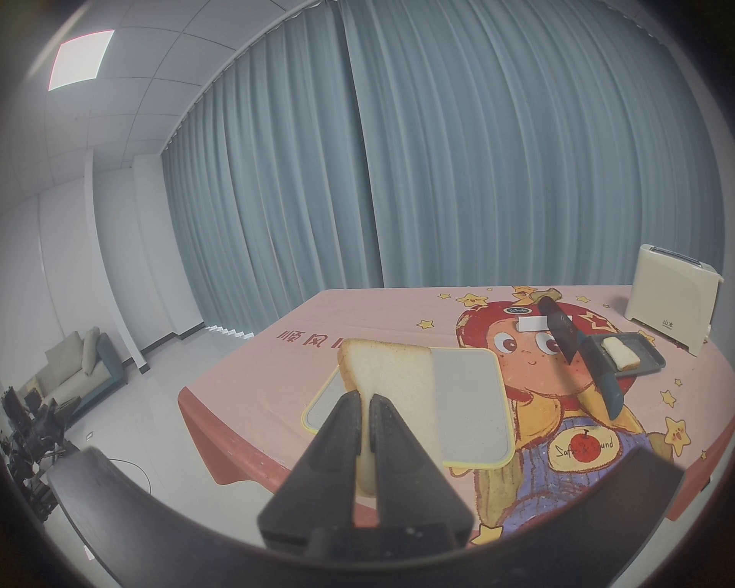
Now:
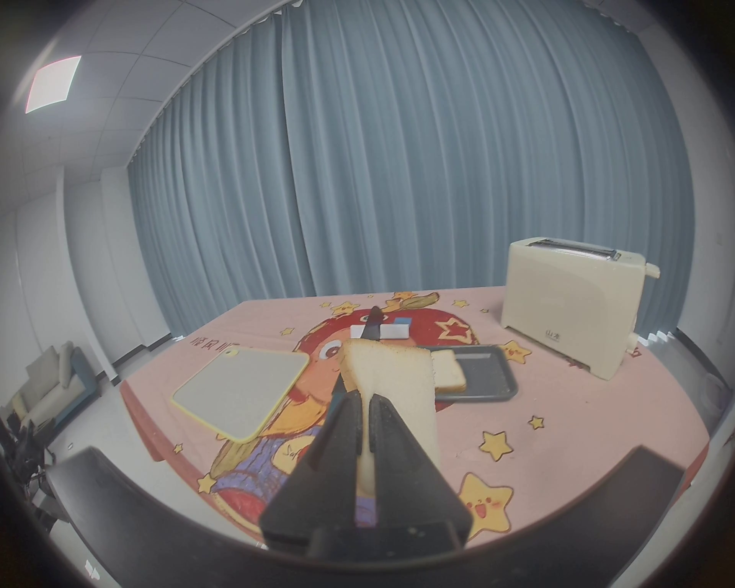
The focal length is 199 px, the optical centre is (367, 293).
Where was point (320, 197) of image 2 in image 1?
[395, 185]
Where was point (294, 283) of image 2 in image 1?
[357, 274]
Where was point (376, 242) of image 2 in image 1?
[455, 235]
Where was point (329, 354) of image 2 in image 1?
[508, 347]
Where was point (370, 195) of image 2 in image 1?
[452, 185]
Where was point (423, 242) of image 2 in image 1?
[503, 238]
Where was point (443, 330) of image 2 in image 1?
[590, 321]
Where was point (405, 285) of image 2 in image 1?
[483, 281]
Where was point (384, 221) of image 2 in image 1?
[465, 213]
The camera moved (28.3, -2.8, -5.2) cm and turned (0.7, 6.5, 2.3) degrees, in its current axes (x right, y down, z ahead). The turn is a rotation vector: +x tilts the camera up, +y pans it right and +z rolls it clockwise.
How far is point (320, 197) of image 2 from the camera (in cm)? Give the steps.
Same point in image 1: (395, 185)
Lens distortion: too large to triangulate
Depth by eye ~ 105.5 cm
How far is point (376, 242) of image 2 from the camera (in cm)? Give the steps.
Same point in image 1: (455, 235)
Lens distortion: too large to triangulate
Depth by eye ~ 105.7 cm
